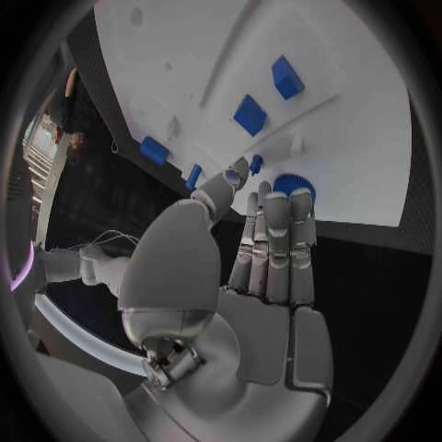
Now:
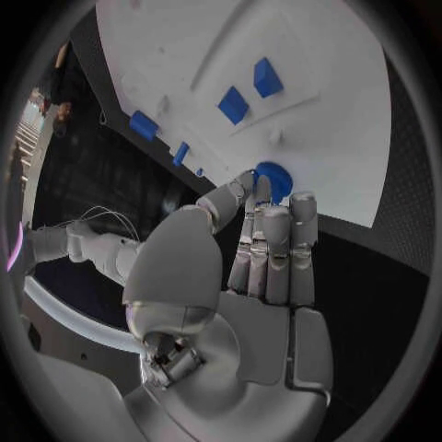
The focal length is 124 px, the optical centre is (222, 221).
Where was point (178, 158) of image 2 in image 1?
[190, 182]
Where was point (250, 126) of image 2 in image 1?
[267, 138]
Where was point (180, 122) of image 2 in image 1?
[192, 144]
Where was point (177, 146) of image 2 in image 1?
[189, 170]
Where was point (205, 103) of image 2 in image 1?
[217, 119]
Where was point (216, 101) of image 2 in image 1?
[231, 114]
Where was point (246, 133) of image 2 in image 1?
[263, 147]
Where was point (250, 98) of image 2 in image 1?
[267, 105]
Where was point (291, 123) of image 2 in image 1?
[312, 128]
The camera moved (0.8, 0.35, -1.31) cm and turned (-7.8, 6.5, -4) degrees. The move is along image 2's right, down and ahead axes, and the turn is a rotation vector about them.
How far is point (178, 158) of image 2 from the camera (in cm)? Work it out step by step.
Same point in image 1: (190, 182)
Lens distortion: too large to triangulate
Depth ~ 20.0 cm
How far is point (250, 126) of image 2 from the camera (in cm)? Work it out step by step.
Same point in image 1: (267, 138)
Lens distortion: too large to triangulate
Depth ~ 11.6 cm
